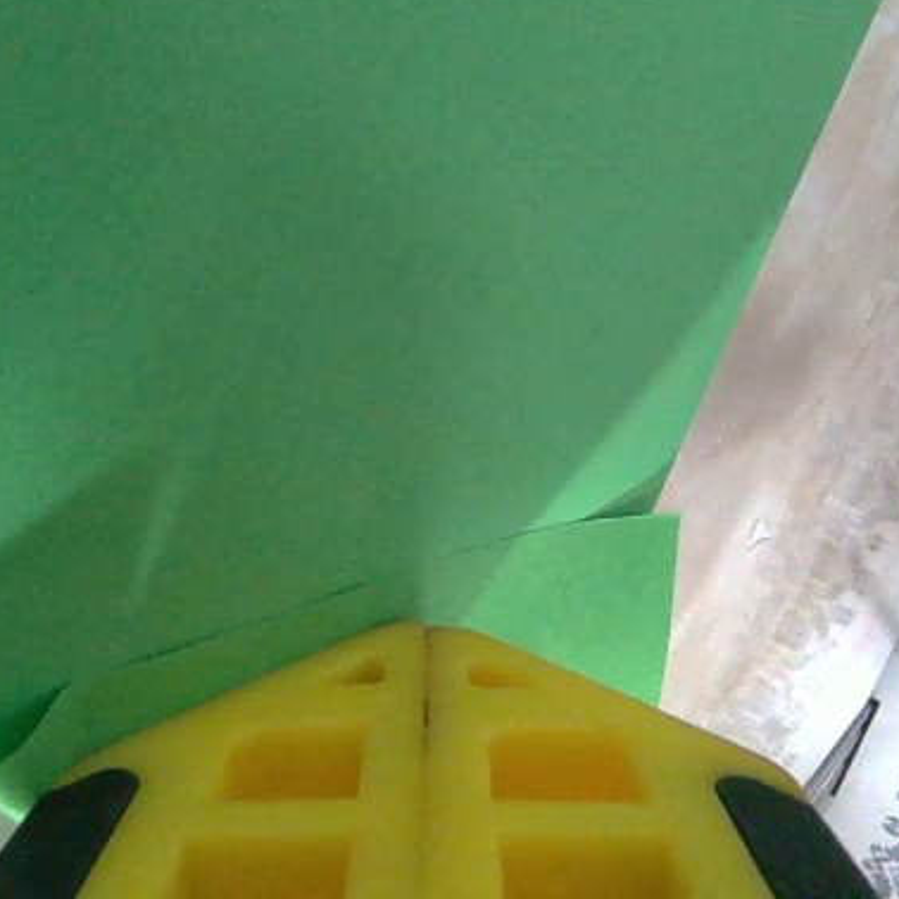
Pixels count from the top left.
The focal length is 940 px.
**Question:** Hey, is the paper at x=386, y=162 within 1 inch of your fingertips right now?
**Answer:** No

